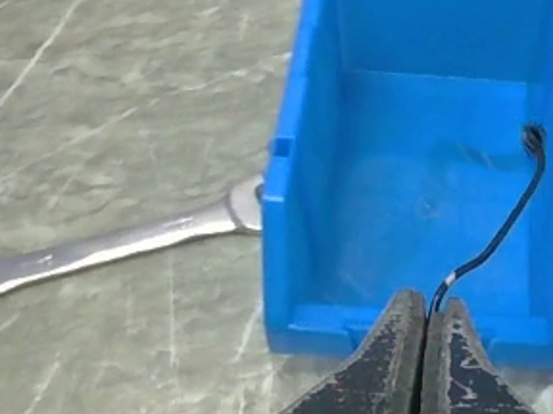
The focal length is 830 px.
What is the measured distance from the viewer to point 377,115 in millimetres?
549

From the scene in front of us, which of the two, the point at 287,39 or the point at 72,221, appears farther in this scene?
the point at 287,39

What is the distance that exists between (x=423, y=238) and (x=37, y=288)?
22.0 centimetres

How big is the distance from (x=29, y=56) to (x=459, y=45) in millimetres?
293

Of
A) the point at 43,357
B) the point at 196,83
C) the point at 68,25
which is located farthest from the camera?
the point at 68,25

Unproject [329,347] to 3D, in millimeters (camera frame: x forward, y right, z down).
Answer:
(422, 28, 71)

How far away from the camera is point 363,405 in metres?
0.09

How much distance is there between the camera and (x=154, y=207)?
0.53 m

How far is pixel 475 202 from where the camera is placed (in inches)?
19.75

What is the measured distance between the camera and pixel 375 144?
536 mm

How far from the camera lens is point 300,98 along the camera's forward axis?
42.1 cm

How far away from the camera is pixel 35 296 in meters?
0.50

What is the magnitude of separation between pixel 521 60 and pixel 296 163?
21.1 cm

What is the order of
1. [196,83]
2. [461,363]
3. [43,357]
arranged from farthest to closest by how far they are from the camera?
[196,83] → [43,357] → [461,363]

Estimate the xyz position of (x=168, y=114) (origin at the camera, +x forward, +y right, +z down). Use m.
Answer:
(0.574, -0.067, -0.061)

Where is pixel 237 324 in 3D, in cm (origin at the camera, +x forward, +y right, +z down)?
(47.8, -2.0, 6.6)

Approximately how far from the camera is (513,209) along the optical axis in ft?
1.59

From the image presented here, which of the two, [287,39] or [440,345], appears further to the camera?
[287,39]

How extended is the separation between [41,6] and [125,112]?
127 millimetres

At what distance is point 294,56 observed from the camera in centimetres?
43.6

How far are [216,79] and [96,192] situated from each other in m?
0.11

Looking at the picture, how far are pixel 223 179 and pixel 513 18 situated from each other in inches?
8.22

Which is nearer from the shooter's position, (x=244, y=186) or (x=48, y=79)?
(x=244, y=186)
